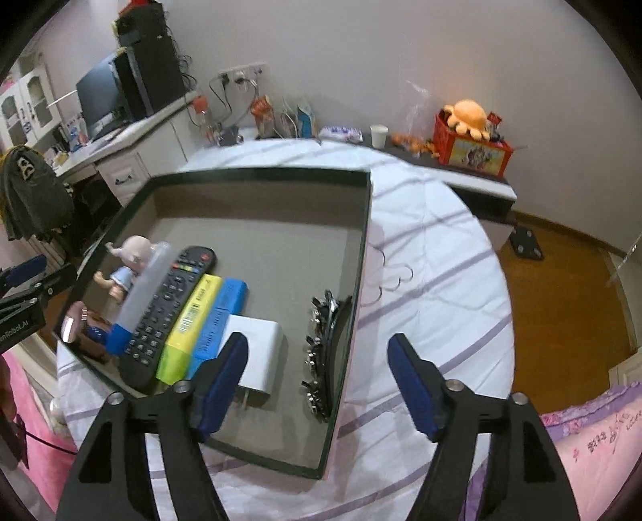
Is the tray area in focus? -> Yes, the tray and its contents look fairly sharp.
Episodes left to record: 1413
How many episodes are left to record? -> 1413 episodes
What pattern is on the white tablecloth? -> Purple-grey stripes
Kindly provide the distance between the blue marker at (x=219, y=321) and the white charger at (x=261, y=345). In centimetres, please. -> My estimate is 4.7 centimeters.
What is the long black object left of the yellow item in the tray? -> It is a remote control with many buttons.
